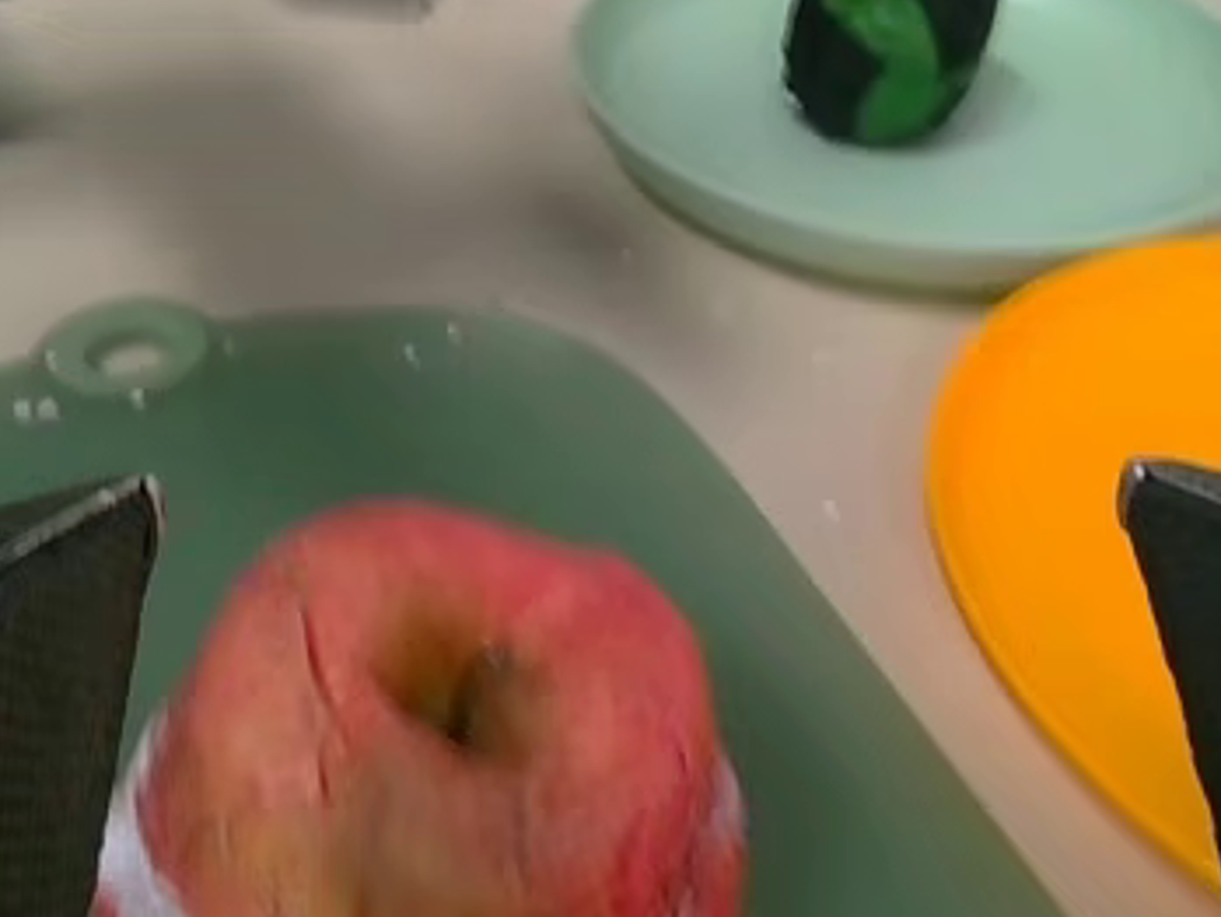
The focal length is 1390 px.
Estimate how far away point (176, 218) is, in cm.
35.4
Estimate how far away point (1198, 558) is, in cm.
9.1
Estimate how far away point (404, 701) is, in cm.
15.9
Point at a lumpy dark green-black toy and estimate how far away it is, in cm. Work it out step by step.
Pixel: (893, 15)
Edge pixels: (794, 8), (980, 55)
Span in pixels = √((980 − 794)² + (55 − 8)²) = 192 px
Physical span ≈ 5.2 cm
Distance = focal length × physical span / span in pixels = 1390 × 5.2 / 192 = 37.6 cm
